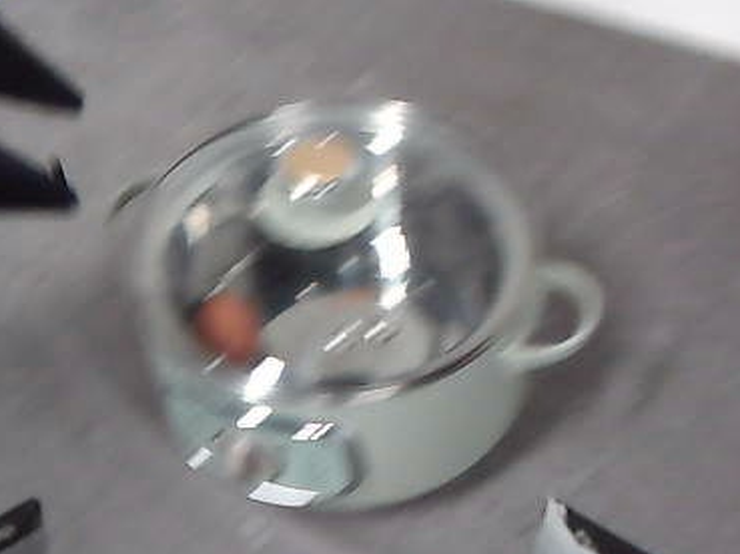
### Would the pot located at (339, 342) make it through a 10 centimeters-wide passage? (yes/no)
no

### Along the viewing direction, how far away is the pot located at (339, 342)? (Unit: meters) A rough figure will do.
0.62 meters

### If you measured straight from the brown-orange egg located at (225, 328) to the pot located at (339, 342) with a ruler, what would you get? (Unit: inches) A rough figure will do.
3 inches

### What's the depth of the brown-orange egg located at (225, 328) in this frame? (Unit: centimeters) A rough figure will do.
61 centimeters

